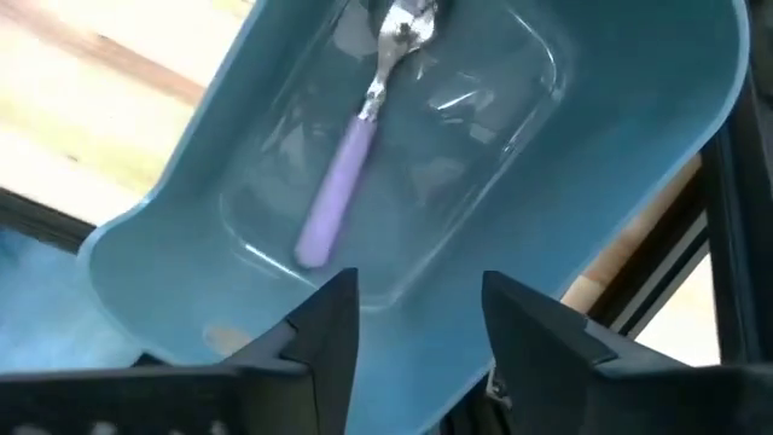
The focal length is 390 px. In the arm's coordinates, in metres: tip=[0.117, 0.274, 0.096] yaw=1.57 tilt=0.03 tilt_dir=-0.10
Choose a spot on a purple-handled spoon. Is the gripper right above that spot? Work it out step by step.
Purple-handled spoon: at (350, 169)
Spot straight below the gripper: (415, 178)
Error right in the picture ~ -0.033 m
Error up in the picture ~ 0.006 m
Picture right, in the arm's axes = (cos(yaw), sin(yaw)) = (cos(1.57), sin(1.57)) = (0.001, 1.000)
Picture up, in the arm's axes = (-sin(yaw), cos(yaw)) = (-1.000, 0.001)
Move = error right * picture right + error up * picture up = -0.033 * (0.001, 1.000) + 0.006 * (-1.000, 0.001) = (-0.006, -0.033) m
Target = tip + move = (0.117, 0.274) + (-0.006, -0.033) = (0.111, 0.241) m
Distance to move = sqrt((-0.006)**2 + (-0.033)**2) = 0.034 m
Lined up (within 0.02 m)? 0.034 >= 0.02, so no
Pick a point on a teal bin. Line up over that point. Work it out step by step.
Teal bin: at (628, 157)
Spot straight below the gripper: (415, 178)
Error right in the picture ~ 0.076 m
Error up in the picture ~ 0.025 m
Picture right, in the arm's axes = (cos(yaw), sin(yaw)) = (cos(1.57), sin(1.57)) = (0.001, 1.000)
Picture up, in the arm's axes = (-sin(yaw), cos(yaw)) = (-1.000, 0.001)
Move = error right * picture right + error up * picture up = 0.076 * (0.001, 1.000) + 0.025 * (-1.000, 0.001) = (-0.025, 0.076) m
Target = tip + move = (0.117, 0.274) + (-0.025, 0.076) = (0.092, 0.350) m
Distance to move = sqrt((-0.025)**2 + 0.076**2) = 0.080 m
Lined up before the move (within 0.02 m)? 0.080 >= 0.02, so no
